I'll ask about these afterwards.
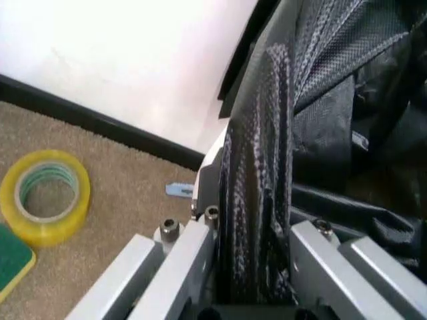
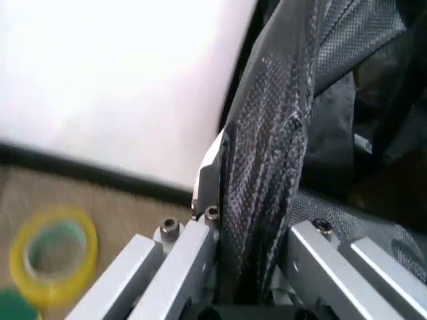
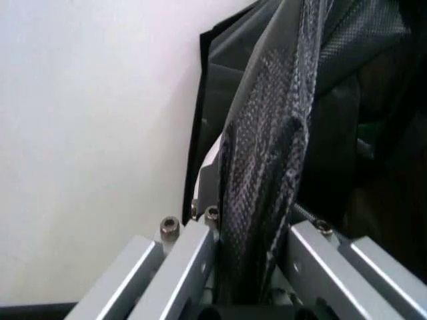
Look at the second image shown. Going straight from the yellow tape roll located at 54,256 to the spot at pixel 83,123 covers 18.6 cm.
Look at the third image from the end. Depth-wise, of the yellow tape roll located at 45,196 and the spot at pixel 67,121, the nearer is the yellow tape roll located at 45,196.
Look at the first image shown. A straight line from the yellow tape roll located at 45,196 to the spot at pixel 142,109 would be 20.9 cm long.
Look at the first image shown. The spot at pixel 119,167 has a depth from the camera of 46.9 cm.
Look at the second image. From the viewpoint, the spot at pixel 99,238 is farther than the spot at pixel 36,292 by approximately 10.2 cm.
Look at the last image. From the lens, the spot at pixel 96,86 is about 31.1 cm away.
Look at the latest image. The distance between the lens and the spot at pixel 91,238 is 38.5 cm.
